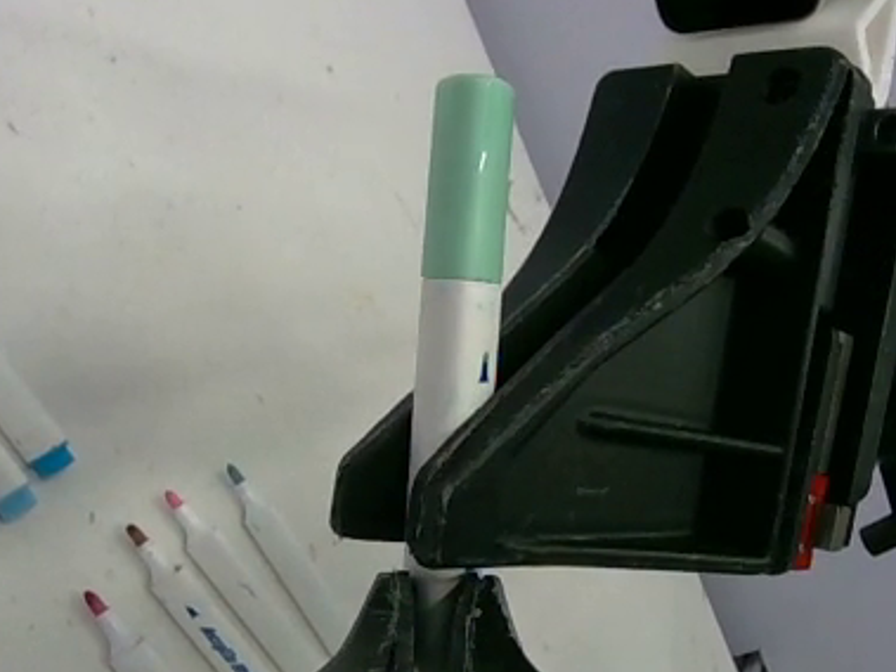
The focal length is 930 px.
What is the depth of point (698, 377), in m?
0.165
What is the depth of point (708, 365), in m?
0.167
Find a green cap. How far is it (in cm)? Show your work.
Pixel: (476, 107)
Endpoints: (461, 280), (476, 77)
Size in the image = sqrt((476 - 461)^2 + (280 - 77)^2) = 204 px
Actual size: about 3.0 cm
Depth = focal length * actual size / size in the image = 930 * 3.0 / 204 = 13.7 cm
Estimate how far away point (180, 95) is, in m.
0.396
